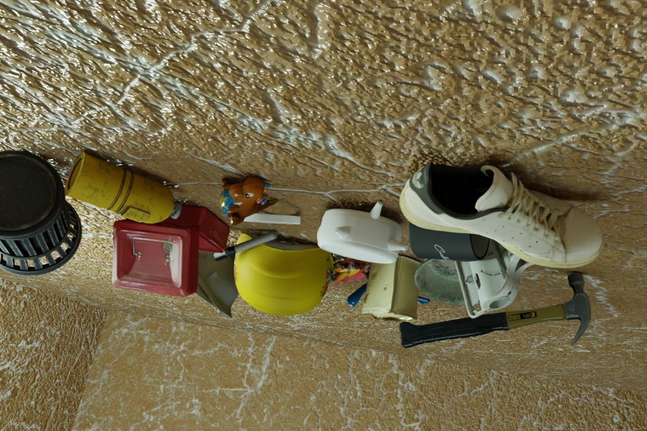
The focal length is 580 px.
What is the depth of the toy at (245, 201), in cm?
86.3
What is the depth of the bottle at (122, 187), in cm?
89.8
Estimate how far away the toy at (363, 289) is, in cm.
130.5
